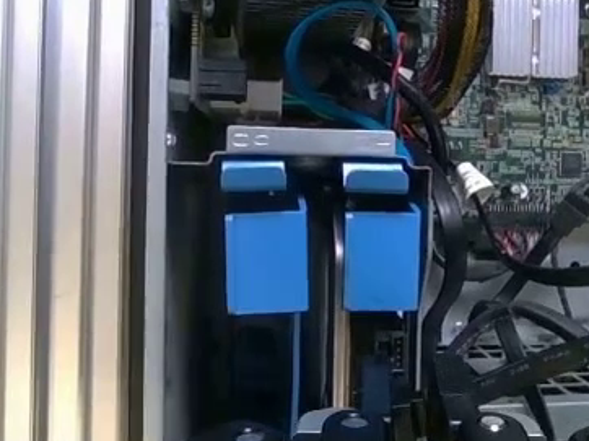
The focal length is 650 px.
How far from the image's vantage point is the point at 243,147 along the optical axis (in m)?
0.165

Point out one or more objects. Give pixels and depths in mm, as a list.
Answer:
- disk (378, 257): 168 mm

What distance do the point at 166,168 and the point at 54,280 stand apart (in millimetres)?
189

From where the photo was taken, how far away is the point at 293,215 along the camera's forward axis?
0.167m

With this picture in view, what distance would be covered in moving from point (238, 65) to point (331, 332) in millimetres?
78

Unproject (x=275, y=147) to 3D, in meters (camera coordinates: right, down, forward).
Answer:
(-0.005, -0.019, 0.166)

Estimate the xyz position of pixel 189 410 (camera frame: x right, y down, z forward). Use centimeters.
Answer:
(-3.8, 6.9, 24.2)

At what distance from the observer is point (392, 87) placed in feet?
0.718

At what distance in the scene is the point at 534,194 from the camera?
30.7 cm

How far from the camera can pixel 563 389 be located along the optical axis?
248 mm

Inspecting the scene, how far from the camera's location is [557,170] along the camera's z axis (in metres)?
0.307

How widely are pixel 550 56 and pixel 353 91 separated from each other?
0.394 feet

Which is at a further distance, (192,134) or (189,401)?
(189,401)

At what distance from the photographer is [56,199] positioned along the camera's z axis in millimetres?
319

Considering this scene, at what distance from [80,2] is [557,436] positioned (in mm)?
285

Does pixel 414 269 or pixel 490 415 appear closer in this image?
pixel 490 415

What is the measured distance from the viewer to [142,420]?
0.158m

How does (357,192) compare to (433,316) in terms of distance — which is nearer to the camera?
(357,192)
